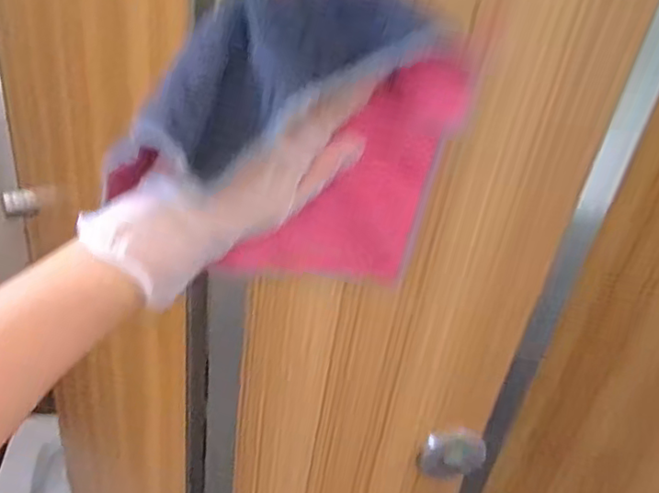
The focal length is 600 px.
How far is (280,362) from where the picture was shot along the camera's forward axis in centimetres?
44.0

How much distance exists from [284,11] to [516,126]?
0.541 feet

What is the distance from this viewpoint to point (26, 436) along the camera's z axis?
4.677 ft

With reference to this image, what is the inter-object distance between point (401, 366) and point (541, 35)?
24.8cm

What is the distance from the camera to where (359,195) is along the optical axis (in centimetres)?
37.4

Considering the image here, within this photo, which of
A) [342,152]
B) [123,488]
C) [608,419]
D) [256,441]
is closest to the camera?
[342,152]

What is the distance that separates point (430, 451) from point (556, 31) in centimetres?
34.6

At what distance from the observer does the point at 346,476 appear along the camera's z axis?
1.716ft

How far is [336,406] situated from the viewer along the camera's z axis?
0.475 metres

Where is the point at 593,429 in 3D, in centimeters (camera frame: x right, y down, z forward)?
(42.1, 29.5, 98.4)

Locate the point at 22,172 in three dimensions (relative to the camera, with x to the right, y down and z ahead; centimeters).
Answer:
(-41.2, -10.0, 78.0)

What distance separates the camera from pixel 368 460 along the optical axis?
520 mm

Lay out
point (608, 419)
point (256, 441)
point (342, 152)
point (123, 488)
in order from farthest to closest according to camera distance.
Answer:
point (123, 488), point (608, 419), point (256, 441), point (342, 152)

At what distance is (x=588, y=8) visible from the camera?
345 millimetres

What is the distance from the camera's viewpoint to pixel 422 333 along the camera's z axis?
1.485 ft

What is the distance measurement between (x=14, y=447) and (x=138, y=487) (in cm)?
42.6

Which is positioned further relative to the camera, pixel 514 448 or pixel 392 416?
pixel 514 448

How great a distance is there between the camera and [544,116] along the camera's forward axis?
375 mm

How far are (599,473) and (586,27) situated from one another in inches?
34.62

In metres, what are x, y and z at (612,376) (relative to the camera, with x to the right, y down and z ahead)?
(0.426, 0.199, 0.935)

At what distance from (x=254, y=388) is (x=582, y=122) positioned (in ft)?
0.937

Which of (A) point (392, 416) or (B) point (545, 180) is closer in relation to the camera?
(B) point (545, 180)

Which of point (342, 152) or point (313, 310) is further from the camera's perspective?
point (313, 310)
